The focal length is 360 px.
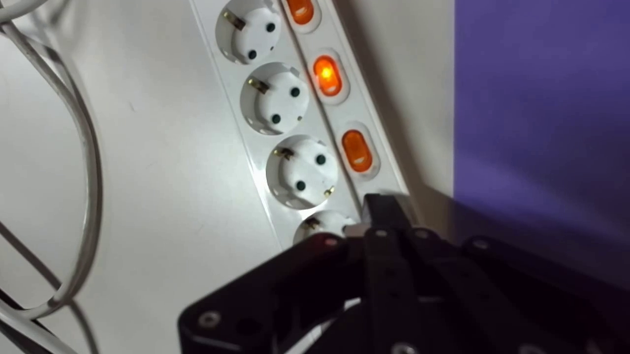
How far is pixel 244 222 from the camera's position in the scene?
0.792 ft

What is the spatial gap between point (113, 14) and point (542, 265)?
31.0cm

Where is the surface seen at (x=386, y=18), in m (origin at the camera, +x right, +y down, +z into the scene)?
(0.041, -0.095, 0.214)

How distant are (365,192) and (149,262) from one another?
0.576 ft

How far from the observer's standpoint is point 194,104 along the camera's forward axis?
0.824 ft

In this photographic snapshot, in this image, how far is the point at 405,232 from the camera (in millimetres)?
132

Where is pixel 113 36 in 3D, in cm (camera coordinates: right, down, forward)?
(-15.2, -10.7, 26.9)

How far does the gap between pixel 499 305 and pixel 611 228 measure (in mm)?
143

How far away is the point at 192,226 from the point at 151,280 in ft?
0.18

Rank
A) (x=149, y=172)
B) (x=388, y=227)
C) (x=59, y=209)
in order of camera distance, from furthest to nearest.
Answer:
(x=59, y=209) → (x=149, y=172) → (x=388, y=227)

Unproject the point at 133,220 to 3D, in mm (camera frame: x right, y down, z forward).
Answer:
(-136, 31, 266)

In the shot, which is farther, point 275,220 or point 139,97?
point 139,97

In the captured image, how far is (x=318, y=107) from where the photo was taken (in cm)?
18.5

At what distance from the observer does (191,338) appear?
0.260 feet

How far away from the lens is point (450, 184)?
20.4cm

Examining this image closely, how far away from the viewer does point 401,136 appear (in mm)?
212

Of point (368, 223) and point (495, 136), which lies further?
point (495, 136)

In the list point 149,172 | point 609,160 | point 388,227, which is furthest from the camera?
point 149,172

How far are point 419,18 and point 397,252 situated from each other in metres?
0.15

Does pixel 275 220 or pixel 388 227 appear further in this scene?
pixel 275 220

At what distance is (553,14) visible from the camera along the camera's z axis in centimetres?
18.8

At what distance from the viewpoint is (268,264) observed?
0.11 meters

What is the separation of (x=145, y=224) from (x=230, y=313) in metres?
0.20
